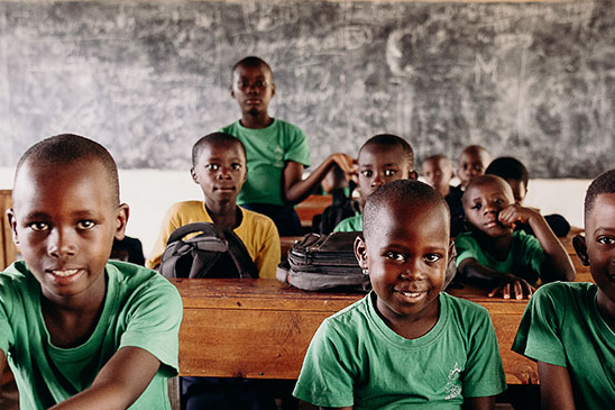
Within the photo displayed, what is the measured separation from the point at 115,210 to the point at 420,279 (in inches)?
21.6

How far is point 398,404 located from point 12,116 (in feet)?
19.3

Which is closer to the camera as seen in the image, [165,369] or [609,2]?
[165,369]

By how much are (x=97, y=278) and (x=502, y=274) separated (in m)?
1.31

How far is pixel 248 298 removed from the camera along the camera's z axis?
218cm

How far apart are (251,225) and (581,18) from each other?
421 cm

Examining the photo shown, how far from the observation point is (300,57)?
21.4 ft

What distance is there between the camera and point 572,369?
59.0 inches

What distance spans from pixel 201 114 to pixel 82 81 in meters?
0.95

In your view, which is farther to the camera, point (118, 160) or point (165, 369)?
point (118, 160)

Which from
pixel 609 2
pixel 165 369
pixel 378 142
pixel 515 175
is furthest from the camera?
pixel 609 2

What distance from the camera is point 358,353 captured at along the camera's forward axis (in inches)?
59.5

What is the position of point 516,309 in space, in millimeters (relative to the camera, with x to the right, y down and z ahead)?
(532, 265, 2124)

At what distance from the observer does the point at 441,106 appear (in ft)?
21.1

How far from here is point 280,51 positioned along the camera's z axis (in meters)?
6.53

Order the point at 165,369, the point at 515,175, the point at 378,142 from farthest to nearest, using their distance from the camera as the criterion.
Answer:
1. the point at 515,175
2. the point at 378,142
3. the point at 165,369

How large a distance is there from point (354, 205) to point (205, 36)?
3064 millimetres

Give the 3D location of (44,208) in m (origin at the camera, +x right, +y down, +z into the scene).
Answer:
(-0.39, 0.01, 1.28)

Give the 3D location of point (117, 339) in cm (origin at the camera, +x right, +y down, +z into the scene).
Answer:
(-30, 21, 132)

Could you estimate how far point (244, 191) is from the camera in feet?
12.6

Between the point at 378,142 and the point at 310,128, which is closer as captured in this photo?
the point at 378,142

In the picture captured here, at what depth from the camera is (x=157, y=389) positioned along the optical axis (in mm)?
1426

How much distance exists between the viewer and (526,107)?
6354 millimetres
